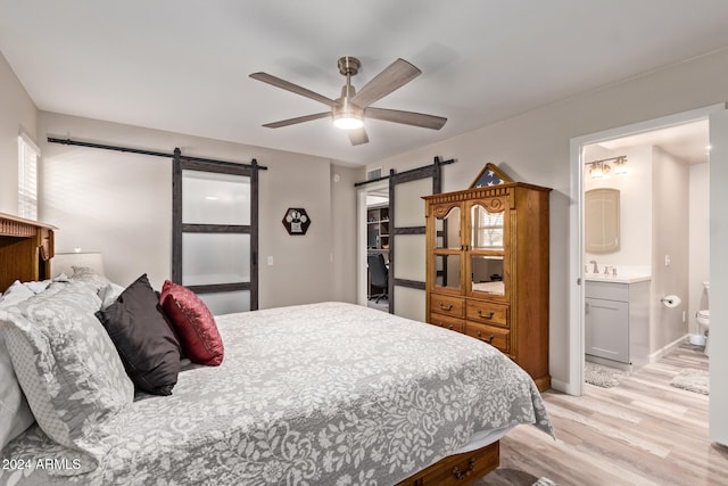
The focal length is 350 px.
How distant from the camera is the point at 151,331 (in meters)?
1.43

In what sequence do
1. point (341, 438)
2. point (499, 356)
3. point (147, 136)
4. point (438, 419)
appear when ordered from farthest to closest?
point (147, 136) > point (499, 356) > point (438, 419) > point (341, 438)

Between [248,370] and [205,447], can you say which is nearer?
[205,447]

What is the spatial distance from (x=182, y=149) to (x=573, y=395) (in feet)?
15.1

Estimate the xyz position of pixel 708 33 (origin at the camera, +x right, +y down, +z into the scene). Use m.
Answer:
(2.02, -1.23, 2.05)

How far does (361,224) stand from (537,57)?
359 cm

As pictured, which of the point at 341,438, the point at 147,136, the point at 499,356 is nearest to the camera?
the point at 341,438

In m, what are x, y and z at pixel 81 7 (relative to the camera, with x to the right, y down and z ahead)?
(-1.48, -1.24, 1.83)

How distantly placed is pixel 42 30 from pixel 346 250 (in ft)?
13.3

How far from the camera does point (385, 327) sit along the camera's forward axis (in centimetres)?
229

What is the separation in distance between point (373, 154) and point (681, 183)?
4014mm

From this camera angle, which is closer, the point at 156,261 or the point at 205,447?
the point at 205,447

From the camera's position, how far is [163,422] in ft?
3.63

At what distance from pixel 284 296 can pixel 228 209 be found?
4.34 ft

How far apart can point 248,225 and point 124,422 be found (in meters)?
3.45

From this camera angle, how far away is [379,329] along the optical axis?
223 centimetres

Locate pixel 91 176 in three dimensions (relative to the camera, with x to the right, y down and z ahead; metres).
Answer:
(-2.71, -0.66, 3.47)

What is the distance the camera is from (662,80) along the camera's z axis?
2473mm

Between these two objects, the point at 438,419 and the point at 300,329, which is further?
the point at 300,329

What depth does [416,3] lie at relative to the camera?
1.78 m

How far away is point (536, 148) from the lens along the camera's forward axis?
3270 mm

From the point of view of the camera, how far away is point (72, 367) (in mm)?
1006

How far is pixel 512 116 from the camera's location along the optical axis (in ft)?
11.2
